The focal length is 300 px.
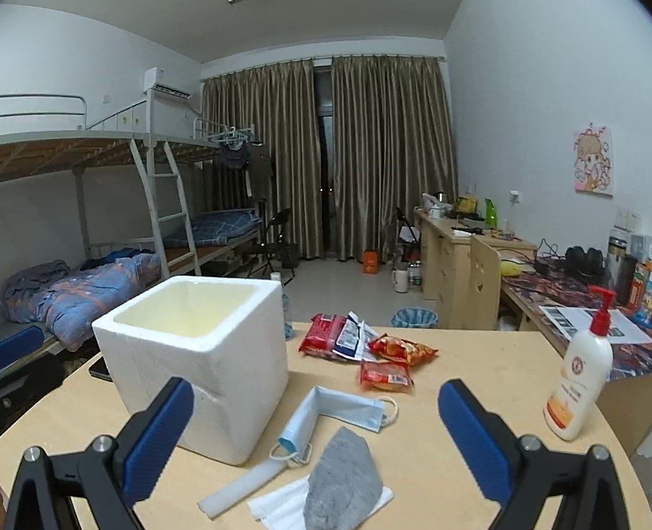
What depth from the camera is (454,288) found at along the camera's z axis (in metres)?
1.582

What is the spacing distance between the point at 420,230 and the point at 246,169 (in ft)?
6.634

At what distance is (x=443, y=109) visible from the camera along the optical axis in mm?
3062

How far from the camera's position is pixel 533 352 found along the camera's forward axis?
44.2 cm

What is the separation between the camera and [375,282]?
298.3cm

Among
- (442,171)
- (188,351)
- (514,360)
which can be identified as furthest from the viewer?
(442,171)

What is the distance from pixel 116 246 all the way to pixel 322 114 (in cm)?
286.1

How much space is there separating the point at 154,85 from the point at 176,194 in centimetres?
142.6

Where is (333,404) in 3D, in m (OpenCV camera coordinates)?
(0.010, 0.166, 0.326)

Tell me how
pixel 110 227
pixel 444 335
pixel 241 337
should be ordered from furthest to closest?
pixel 110 227 > pixel 444 335 > pixel 241 337

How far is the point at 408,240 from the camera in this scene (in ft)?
9.595

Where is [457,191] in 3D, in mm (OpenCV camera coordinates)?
(1580, -916, 3247)

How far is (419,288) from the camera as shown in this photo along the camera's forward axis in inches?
109.89

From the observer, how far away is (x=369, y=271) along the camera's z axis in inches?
130.11

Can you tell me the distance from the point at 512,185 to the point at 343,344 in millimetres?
1960

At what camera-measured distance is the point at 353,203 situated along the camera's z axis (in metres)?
3.571

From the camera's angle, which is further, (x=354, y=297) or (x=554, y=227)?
(x=354, y=297)

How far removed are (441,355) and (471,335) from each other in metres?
0.110

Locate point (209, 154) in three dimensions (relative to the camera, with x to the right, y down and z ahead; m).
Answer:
(-1.260, -1.247, 2.919)

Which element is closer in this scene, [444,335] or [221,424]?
[221,424]

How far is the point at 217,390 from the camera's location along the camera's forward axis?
0.733 feet

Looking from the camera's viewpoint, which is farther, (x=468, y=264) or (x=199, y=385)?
(x=468, y=264)

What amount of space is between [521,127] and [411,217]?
2061 millimetres
